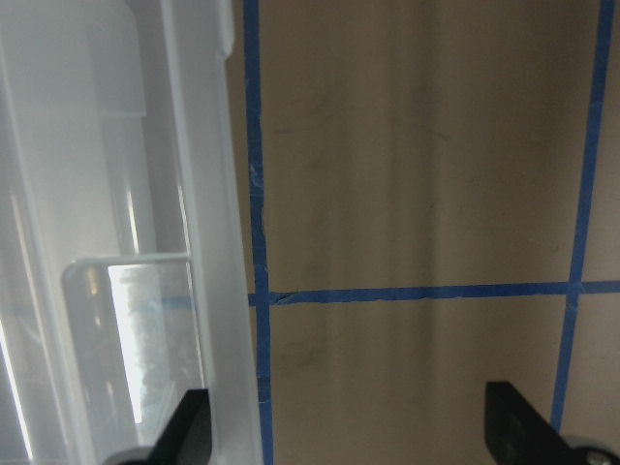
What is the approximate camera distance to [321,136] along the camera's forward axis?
30.6 cm

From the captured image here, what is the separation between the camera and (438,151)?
314mm

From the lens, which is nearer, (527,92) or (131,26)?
(131,26)

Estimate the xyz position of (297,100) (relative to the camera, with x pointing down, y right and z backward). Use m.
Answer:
(-0.086, -0.012, -0.299)

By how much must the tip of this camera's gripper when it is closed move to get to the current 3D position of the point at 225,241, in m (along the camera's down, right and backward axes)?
(-0.055, -0.046, -0.013)

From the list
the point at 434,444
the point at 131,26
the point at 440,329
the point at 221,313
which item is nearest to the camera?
the point at 221,313

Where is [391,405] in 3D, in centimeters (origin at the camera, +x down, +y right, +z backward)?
(14.0, 6.1, -35.7)

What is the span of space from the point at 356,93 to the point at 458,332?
19.6 centimetres

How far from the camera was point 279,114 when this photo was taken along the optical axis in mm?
301

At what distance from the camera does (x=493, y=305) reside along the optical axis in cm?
34.3

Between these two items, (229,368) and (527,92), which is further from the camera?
(527,92)

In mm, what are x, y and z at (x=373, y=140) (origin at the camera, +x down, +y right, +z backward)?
(-61, 40, -309)

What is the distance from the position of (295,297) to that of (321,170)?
9.6 centimetres

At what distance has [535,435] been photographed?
4.48 inches

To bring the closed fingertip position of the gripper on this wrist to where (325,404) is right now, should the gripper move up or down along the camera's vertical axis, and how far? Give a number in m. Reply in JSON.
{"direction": "down", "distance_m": 0.078}

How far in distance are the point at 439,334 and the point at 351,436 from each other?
0.360 feet

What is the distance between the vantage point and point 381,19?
0.957ft

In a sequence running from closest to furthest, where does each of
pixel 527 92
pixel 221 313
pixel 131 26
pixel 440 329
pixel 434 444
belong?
pixel 221 313 → pixel 131 26 → pixel 527 92 → pixel 440 329 → pixel 434 444

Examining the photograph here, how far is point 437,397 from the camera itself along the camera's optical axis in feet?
1.175

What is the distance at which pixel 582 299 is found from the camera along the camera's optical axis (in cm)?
34.7

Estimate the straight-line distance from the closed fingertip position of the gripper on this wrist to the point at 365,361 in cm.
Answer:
19.4

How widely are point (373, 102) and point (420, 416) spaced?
0.814 ft

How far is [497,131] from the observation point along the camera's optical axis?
313 mm

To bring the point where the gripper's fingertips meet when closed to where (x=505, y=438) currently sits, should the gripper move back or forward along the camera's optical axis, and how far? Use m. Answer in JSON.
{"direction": "back", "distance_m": 0.029}

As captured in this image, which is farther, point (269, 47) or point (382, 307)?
point (382, 307)

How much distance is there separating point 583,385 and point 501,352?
0.080 m

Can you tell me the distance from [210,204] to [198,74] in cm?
4.9
